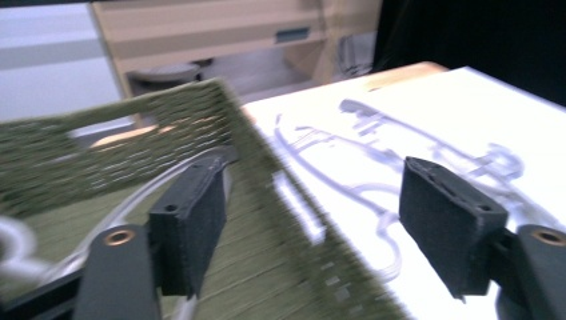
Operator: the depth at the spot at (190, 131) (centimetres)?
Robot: Roughly 35.8 centimetres.
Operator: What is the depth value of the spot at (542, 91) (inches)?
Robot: It's about 40.2 inches away.
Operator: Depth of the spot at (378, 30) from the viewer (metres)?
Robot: The spot at (378, 30) sits about 1.556 metres away.
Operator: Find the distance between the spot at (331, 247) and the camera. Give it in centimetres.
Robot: About 19.7 centimetres.
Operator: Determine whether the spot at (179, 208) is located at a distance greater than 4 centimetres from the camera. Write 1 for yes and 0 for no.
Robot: 1
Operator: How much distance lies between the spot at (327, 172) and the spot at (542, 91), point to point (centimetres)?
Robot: Around 109.4 centimetres, point to point.
